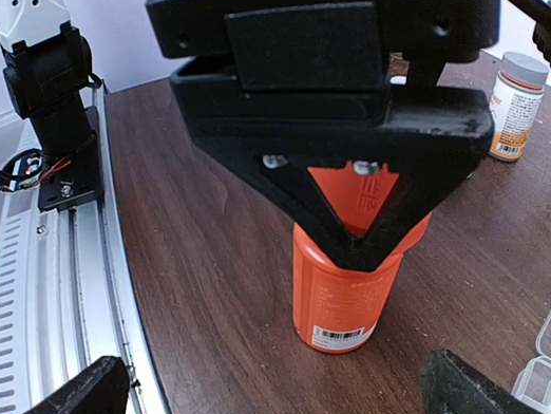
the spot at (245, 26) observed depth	5.4 centimetres.
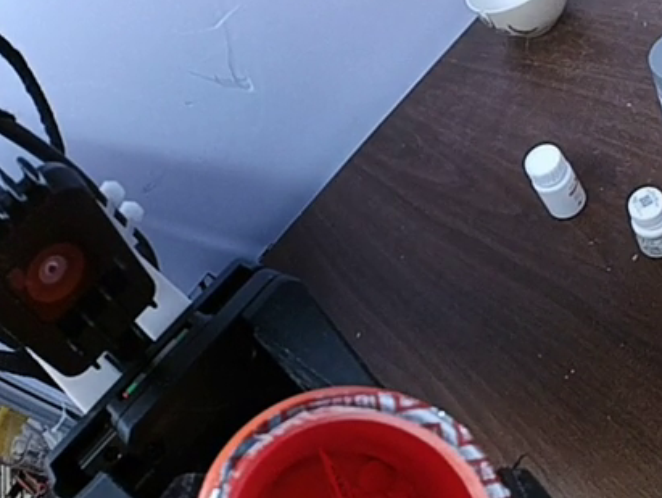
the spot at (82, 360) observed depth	12.5 centimetres.
